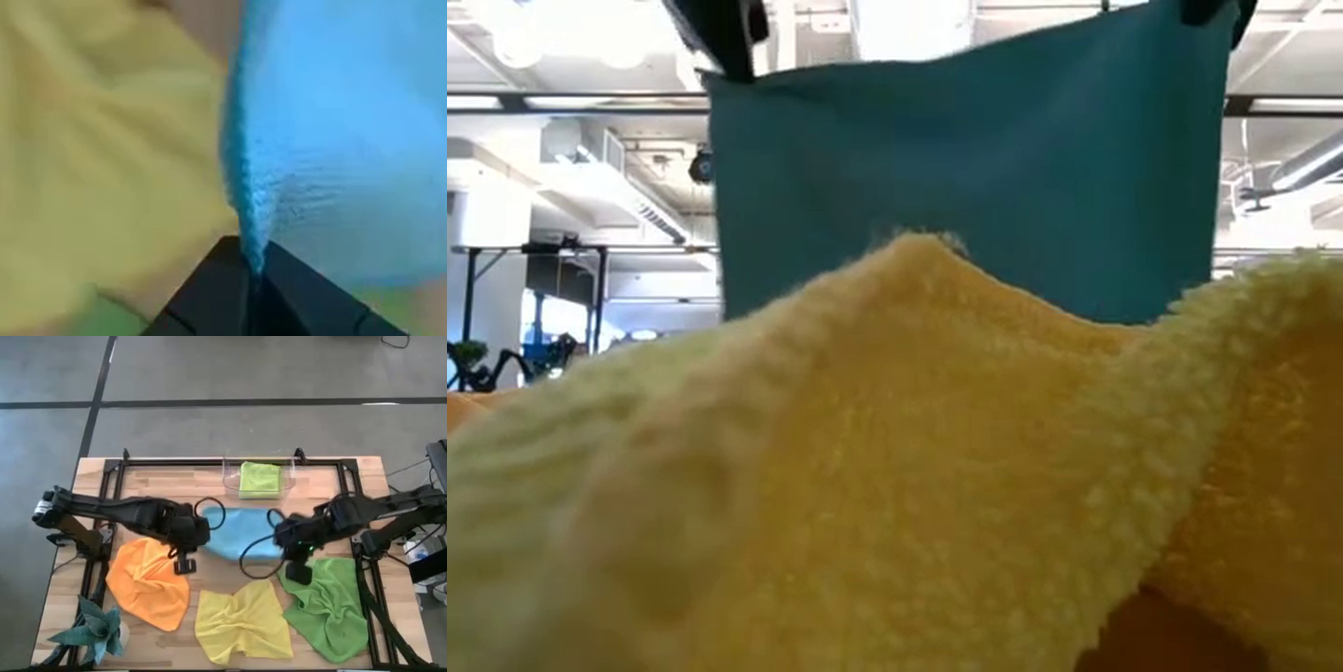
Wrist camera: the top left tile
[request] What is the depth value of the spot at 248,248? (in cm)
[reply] roughly 9.9cm
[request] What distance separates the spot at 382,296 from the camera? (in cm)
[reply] roughly 31.2cm
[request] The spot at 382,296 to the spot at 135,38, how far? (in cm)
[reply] roughly 20.0cm
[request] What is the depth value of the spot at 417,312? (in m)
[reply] roughly 0.312m
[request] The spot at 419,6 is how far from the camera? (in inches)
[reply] roughly 11.3in
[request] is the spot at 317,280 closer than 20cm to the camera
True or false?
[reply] true
